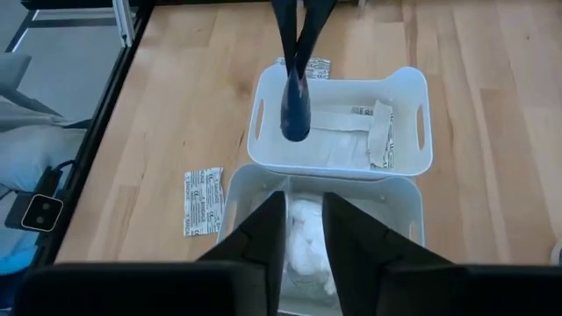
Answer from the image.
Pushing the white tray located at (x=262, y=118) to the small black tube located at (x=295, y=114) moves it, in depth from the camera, closer
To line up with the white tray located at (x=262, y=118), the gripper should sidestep left.
